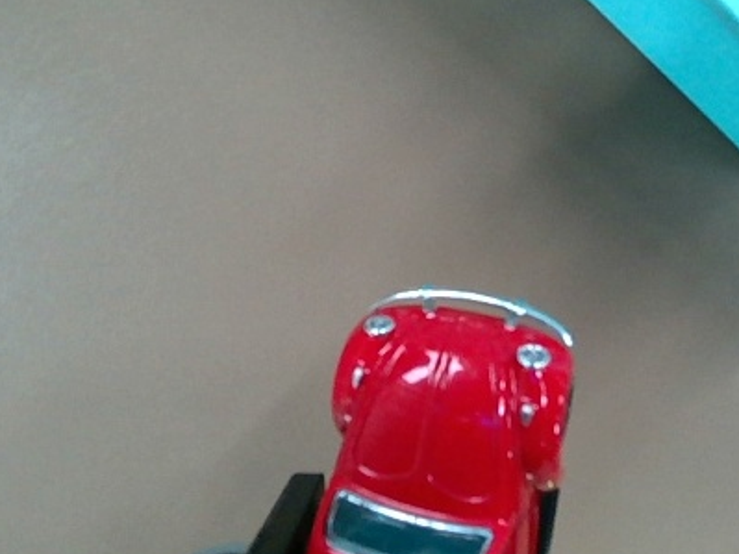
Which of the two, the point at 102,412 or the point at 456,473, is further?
the point at 102,412

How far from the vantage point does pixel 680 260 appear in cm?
28.2

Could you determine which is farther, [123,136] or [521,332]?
[123,136]

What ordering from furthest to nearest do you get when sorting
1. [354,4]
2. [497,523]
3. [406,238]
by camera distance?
1. [406,238]
2. [354,4]
3. [497,523]

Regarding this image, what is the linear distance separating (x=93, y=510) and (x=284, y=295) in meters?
0.11

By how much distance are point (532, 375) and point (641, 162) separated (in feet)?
0.57

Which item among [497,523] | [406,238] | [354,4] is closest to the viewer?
[497,523]

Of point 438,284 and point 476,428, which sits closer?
point 476,428

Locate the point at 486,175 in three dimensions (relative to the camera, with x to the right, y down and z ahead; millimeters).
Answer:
(44, -38, 265)

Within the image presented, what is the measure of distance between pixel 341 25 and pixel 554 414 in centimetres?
16.9

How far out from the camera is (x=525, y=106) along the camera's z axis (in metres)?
0.26

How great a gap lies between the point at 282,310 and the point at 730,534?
23.6 centimetres

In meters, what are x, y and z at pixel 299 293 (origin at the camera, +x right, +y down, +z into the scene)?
(-0.025, 0.006, 0.272)

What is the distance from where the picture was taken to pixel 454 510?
0.387ft

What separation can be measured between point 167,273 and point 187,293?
0.033ft

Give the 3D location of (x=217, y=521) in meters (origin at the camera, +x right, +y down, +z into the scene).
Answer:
(-0.059, 0.097, 0.296)

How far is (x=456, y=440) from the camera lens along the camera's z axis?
0.399 feet

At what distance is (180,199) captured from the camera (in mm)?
259

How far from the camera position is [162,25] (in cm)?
24.2

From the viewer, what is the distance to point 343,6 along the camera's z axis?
245mm

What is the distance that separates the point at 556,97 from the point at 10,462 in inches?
9.54

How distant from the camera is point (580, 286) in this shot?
0.28m

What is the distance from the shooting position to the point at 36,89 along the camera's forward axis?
0.804ft
